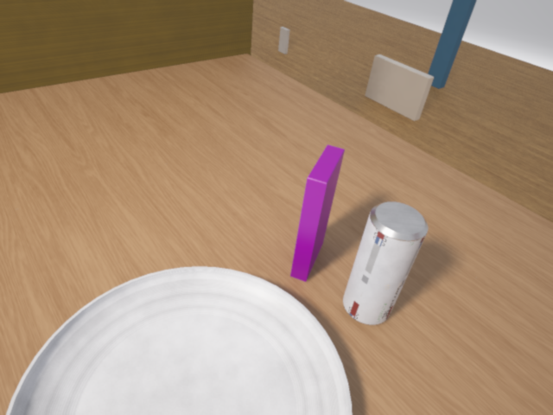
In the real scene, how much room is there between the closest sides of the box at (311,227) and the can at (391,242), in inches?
approx. 1.8 inches
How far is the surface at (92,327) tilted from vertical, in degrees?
approx. 59 degrees
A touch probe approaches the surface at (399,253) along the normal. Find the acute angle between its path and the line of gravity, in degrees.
approx. 90 degrees
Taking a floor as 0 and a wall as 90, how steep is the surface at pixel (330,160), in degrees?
approx. 0 degrees
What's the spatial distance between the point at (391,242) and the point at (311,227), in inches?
approx. 3.6 inches
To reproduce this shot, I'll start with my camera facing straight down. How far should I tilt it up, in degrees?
approx. 51 degrees
